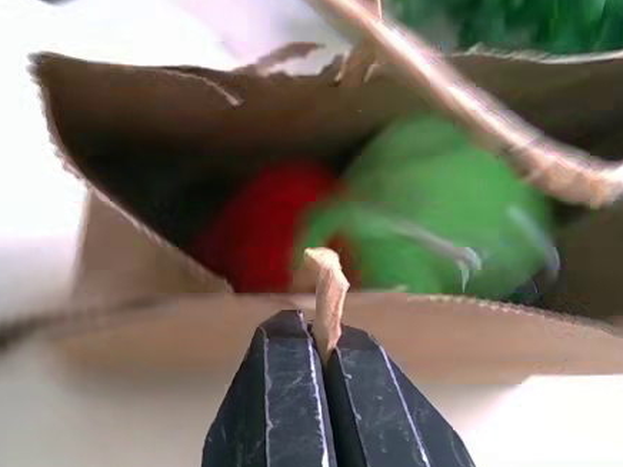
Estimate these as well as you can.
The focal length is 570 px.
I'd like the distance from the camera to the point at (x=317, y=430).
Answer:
63 mm.
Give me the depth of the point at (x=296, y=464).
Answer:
58 mm.
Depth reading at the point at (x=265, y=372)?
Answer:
71 mm.
